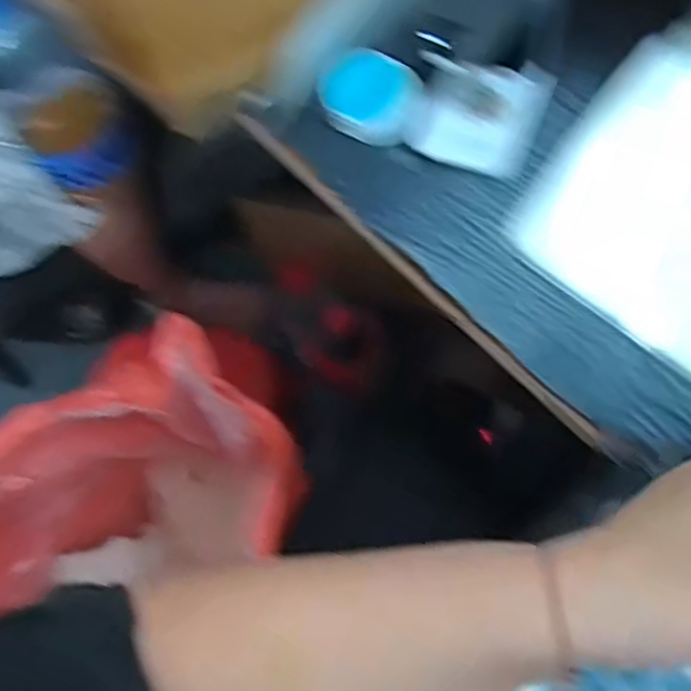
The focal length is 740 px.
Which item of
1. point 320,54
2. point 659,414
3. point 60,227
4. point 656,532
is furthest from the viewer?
point 60,227

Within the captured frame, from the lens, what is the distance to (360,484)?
917mm

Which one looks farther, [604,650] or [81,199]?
[81,199]

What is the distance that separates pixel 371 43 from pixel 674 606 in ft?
1.27

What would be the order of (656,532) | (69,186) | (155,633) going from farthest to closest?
(69,186), (155,633), (656,532)

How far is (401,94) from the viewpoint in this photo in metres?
0.51

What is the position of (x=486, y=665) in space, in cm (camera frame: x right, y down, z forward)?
(5.8, 12.8, 31.4)

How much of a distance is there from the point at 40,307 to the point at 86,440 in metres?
0.54

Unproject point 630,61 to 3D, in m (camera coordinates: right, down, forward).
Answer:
(0.189, -0.187, 0.461)

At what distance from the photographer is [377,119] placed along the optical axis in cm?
50.4

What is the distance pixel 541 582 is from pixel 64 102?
0.57 m

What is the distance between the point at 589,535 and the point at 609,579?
1.8 cm

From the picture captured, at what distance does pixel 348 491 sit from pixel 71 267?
22.56 inches

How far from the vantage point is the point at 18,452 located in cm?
61.2

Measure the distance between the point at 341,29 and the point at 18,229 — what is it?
648 millimetres

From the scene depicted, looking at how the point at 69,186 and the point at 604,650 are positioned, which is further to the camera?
the point at 69,186

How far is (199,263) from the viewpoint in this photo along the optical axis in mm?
1198

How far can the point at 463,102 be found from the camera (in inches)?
20.02

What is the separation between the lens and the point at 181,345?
0.64 meters

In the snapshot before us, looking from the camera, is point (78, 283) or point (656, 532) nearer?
point (656, 532)

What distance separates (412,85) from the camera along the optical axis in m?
0.51

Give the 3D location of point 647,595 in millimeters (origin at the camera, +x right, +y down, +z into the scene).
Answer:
(119, 97, 296)

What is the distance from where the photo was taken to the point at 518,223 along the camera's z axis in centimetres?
47.9
